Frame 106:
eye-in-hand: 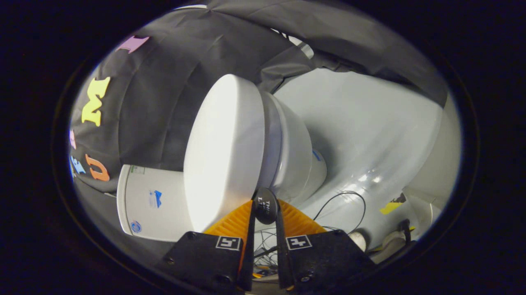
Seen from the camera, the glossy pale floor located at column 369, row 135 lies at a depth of 33.4 cm.
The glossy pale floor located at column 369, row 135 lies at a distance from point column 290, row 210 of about 40.4 cm.
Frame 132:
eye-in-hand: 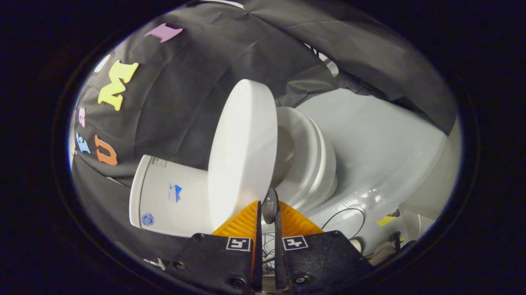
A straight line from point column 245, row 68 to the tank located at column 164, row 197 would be 90.2 cm long.
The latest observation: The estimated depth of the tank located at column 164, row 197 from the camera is 33.3 cm.
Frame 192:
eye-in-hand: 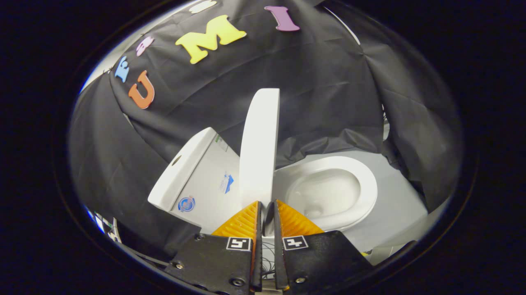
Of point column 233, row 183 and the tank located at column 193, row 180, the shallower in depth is the tank located at column 193, row 180.
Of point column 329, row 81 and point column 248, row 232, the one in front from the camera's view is point column 248, row 232.
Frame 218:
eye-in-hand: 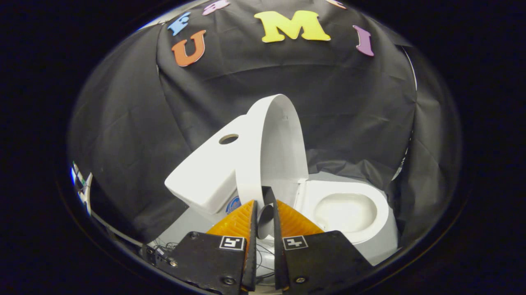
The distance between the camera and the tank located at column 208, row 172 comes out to 19.3 cm.
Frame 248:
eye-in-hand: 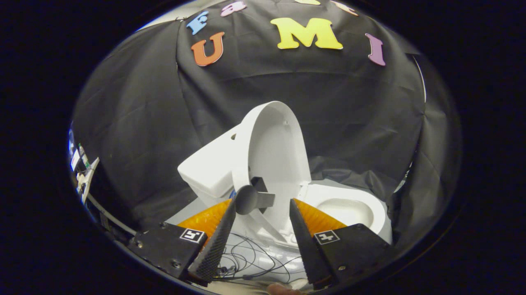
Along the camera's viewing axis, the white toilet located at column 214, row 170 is 21.8 cm out.
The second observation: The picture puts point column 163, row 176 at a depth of 39.2 cm.
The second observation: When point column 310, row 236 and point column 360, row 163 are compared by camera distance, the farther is point column 360, row 163.
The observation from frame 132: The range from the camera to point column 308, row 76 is 72.6 cm.
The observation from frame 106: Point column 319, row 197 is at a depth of 41.1 cm.
